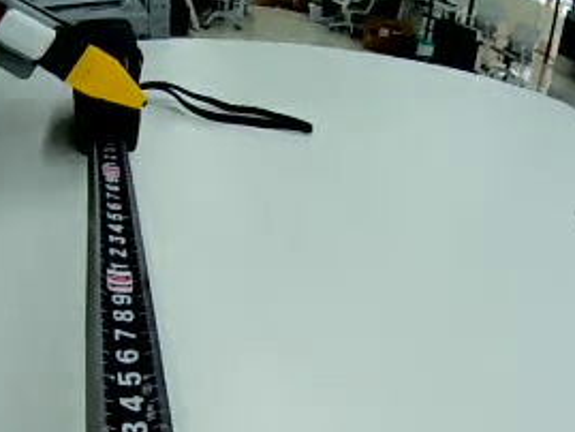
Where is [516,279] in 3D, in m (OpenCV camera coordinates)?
(0.146, 0.032, 0.256)

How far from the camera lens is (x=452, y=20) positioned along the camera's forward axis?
487.5cm

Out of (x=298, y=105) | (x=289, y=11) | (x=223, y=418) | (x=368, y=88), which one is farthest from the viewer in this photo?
(x=289, y=11)

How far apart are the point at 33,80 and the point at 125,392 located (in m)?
0.407

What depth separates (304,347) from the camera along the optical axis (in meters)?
0.179

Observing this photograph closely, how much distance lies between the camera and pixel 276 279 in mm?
210

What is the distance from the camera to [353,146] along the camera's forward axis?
1.186 feet

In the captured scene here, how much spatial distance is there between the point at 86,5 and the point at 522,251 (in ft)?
3.982

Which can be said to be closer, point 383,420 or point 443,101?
point 383,420

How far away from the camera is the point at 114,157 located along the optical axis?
25.9cm

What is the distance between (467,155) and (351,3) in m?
5.254

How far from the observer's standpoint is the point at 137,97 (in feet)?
0.813

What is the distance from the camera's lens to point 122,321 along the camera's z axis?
0.155 meters

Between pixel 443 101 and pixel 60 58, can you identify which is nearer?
pixel 60 58

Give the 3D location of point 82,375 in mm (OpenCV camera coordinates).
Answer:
(-73, 58, 143)

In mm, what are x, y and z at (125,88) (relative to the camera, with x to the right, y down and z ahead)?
(-89, -76, 242)

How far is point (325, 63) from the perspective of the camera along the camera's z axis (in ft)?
1.929

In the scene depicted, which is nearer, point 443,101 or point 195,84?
point 195,84

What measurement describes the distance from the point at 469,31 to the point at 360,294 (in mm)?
5638

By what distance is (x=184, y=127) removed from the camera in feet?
1.111

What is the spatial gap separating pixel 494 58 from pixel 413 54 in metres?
1.479

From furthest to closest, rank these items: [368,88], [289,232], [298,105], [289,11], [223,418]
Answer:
[289,11]
[368,88]
[298,105]
[289,232]
[223,418]

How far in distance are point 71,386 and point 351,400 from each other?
10.5 centimetres
